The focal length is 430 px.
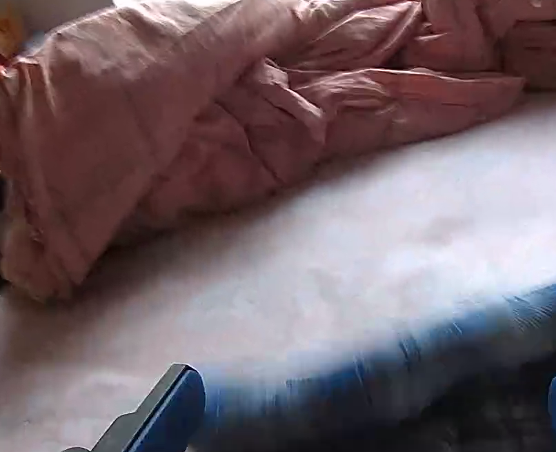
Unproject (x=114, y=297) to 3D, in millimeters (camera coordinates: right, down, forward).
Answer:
(-167, 68, 401)

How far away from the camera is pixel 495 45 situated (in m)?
0.561

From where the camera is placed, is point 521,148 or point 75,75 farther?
point 521,148

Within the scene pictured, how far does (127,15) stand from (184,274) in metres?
0.298

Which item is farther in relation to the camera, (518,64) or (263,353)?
(518,64)

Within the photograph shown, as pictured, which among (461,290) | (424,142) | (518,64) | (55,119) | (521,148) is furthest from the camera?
(518,64)

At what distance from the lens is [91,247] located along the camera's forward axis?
408 millimetres

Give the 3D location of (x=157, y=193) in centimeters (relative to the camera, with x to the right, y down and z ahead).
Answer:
(-13.2, -3.5, 44.8)

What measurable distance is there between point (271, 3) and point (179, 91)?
7.54 inches

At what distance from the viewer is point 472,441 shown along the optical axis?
142 mm

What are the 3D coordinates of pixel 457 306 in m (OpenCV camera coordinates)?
(0.116, 0.053, 0.255)

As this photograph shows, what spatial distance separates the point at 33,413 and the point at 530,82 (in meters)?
0.769

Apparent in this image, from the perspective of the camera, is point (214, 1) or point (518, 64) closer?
point (214, 1)

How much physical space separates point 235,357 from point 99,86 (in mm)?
289

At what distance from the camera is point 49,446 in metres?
0.252

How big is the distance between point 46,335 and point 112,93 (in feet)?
0.808

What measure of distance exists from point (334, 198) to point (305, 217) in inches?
1.64

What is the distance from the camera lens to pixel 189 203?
0.467 m

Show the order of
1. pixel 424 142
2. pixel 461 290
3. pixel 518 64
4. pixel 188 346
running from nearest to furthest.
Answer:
pixel 461 290 → pixel 188 346 → pixel 424 142 → pixel 518 64

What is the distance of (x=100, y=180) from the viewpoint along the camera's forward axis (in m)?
0.396

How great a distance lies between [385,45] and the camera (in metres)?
0.555

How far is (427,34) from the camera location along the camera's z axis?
55.6 cm

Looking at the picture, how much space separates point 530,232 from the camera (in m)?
0.293
